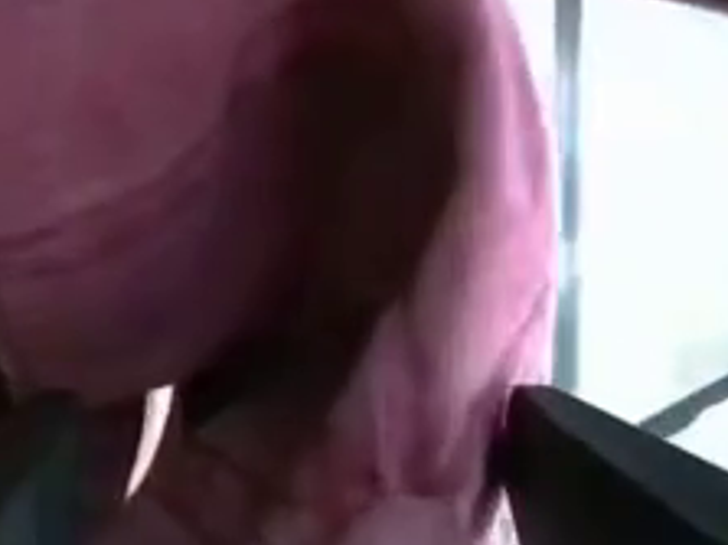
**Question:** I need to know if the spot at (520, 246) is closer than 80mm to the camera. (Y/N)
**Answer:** N.

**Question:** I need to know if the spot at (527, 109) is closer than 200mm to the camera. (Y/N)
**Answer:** Y.

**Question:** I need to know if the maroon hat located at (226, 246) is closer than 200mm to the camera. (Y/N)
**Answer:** Y.

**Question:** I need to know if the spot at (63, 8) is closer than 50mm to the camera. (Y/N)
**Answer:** N.

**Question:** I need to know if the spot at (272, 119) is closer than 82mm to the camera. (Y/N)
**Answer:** N.

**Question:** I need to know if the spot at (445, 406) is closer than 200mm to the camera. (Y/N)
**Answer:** Y.

